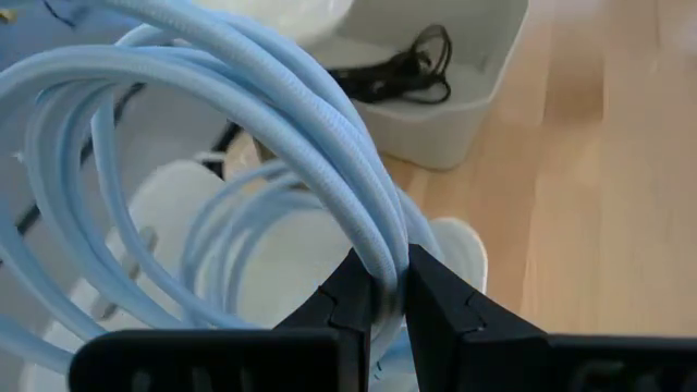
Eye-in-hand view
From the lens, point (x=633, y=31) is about 348 mm away.
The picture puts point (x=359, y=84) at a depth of 325 mm.
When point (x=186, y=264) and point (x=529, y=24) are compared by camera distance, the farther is point (x=529, y=24).
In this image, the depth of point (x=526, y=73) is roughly 334 mm.
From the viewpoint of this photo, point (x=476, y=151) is 296 mm away.
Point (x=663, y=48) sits 333 mm from the camera.
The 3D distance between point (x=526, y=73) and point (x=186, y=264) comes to 339 mm.
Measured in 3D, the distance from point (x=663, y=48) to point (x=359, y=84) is 292 mm.
